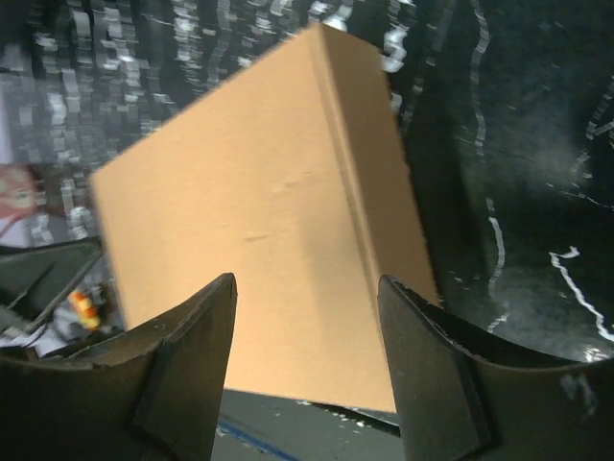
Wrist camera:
<question>Align with the box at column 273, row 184: left or right?</question>
<answer>The box lies to the gripper's left.</answer>
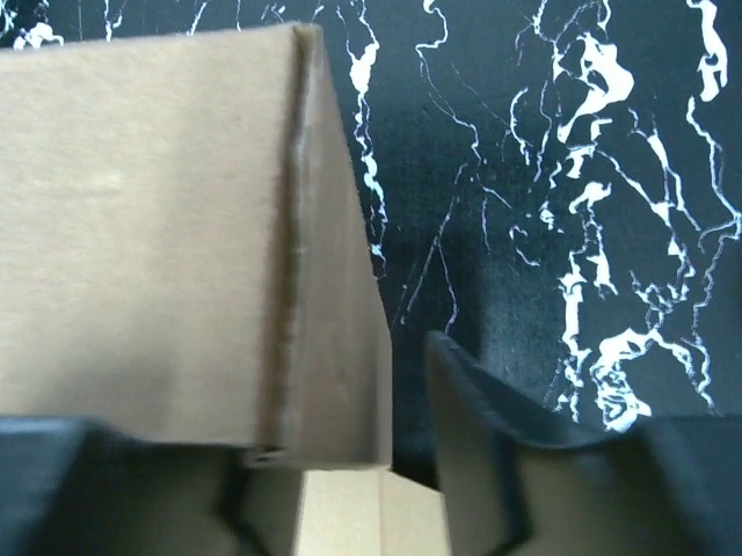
<question>Align with the box at column 189, row 294: left or right?</question>
<answer>The box at column 189, row 294 lies to the gripper's left.</answer>
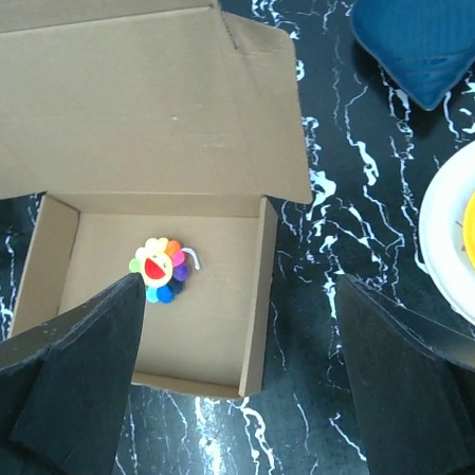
<question>Align with the dark blue dish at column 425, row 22: left or right?</question>
<answer>The dark blue dish lies to the gripper's right.</answer>
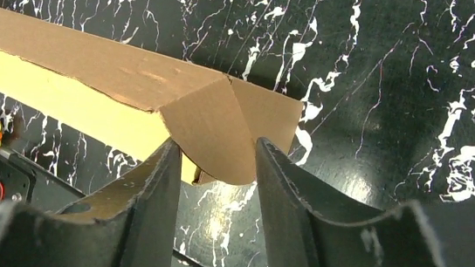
<question>Align with the box at column 129, row 97: left or right?</question>
<answer>The box at column 129, row 97 lies to the gripper's left.</answer>
